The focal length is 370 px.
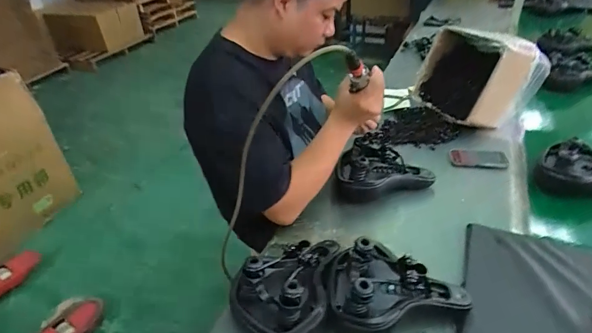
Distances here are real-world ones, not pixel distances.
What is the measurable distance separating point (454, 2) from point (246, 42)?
1658 millimetres

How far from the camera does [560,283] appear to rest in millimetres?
719

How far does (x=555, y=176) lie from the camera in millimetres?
954

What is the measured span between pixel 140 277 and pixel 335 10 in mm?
1484

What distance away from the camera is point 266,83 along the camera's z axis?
2.975 feet

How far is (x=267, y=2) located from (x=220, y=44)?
5.65 inches

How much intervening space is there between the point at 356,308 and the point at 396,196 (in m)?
0.387

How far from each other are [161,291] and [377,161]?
123.1 centimetres

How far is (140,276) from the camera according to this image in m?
1.738

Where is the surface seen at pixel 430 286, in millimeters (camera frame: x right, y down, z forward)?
(249, 221, 691)

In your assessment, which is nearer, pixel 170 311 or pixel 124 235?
pixel 170 311

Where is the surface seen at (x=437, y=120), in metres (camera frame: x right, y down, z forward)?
(0.453, -0.147, 1.197)

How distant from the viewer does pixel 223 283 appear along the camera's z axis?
1640 millimetres

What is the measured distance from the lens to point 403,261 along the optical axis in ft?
2.255

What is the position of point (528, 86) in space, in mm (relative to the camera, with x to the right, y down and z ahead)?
(698, -239, 1124)

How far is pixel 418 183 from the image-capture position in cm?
96.2

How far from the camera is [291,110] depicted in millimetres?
1019

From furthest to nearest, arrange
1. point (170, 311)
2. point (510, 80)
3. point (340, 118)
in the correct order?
point (170, 311) > point (510, 80) > point (340, 118)

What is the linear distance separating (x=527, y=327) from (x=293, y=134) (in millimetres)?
692

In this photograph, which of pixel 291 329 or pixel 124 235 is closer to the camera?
pixel 291 329

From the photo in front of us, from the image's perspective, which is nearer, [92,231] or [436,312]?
[436,312]

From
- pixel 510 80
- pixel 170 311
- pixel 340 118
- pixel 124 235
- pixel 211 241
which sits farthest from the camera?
pixel 124 235

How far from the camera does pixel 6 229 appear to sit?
1887 mm
